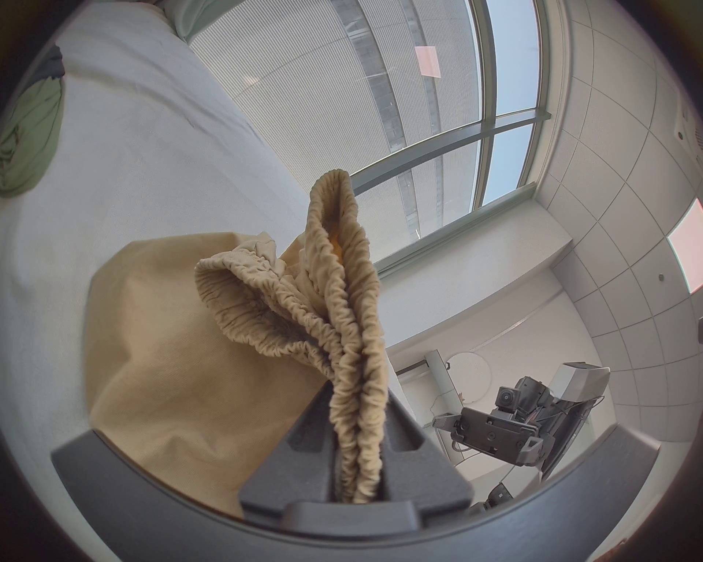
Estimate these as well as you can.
* **direct distance pixel (429, 291)–pixel (507, 186) (centimetres):** 179
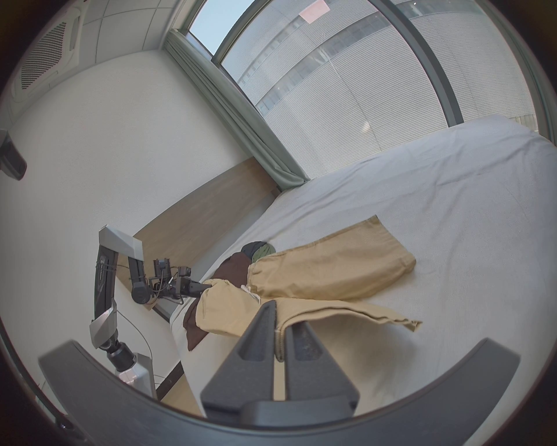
* **direct distance pixel (263, 191)–pixel (302, 85) (centimetres):** 101
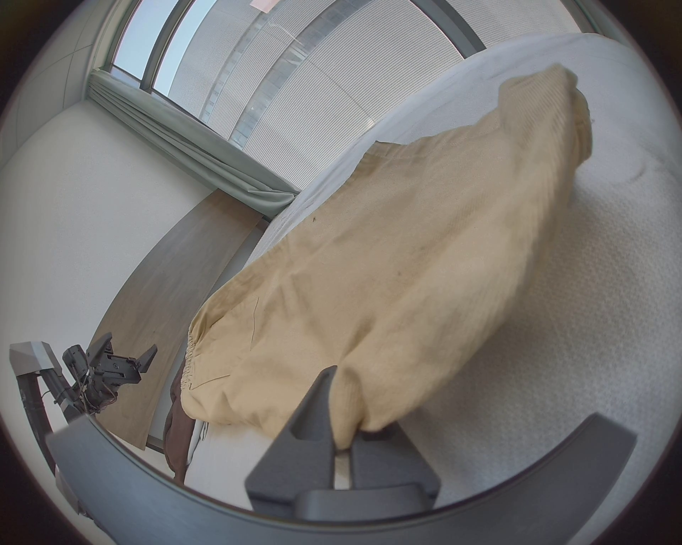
* **direct distance pixel (187, 284)–pixel (214, 173) (centimetres):** 71
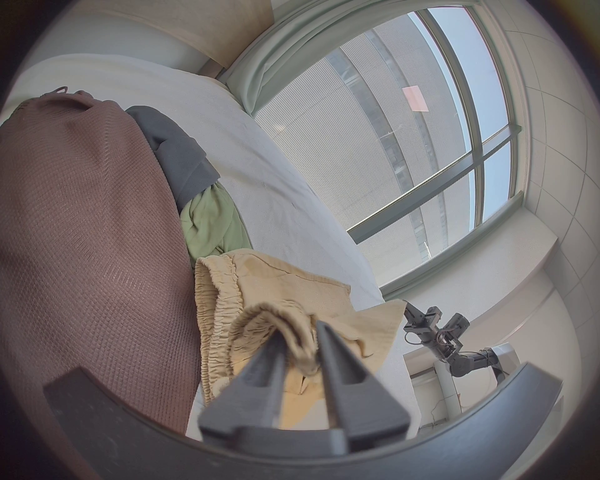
* **direct distance pixel (218, 167)–pixel (217, 112) (centimetres):** 30
